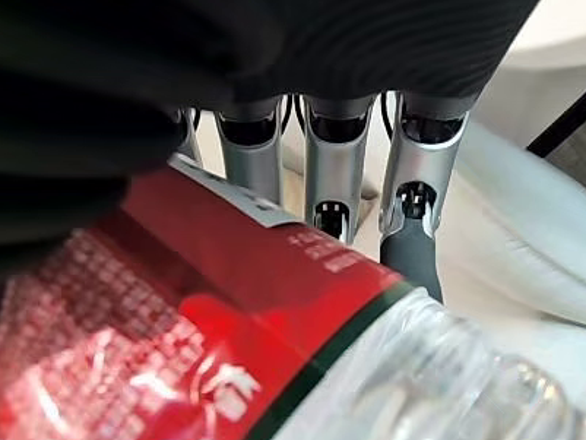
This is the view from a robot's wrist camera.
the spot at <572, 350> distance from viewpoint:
401 mm
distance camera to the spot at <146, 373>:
63 mm
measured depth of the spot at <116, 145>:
56 mm
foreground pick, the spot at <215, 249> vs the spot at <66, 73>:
the spot at <66, 73>
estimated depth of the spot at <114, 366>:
65 mm
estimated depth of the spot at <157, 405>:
60 mm
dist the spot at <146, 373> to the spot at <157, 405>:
5 mm
